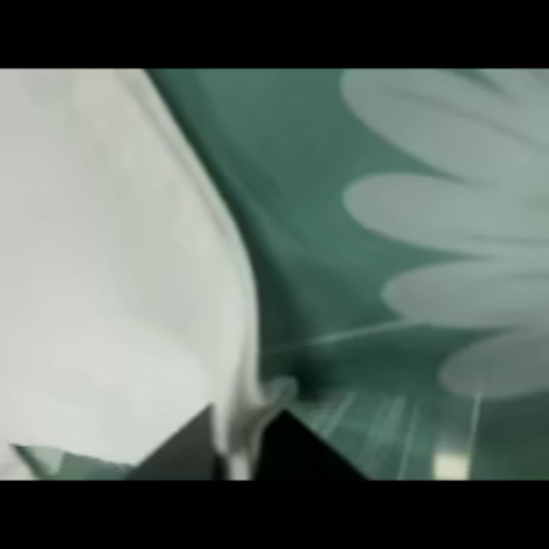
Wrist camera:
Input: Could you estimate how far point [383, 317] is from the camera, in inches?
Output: approx. 5.7 inches
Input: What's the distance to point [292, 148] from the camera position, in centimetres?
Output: approx. 12.6 centimetres
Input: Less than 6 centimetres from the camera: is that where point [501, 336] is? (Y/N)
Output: N
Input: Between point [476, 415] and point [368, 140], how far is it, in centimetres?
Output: approx. 8.1 centimetres
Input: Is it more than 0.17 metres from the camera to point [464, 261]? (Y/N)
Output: N
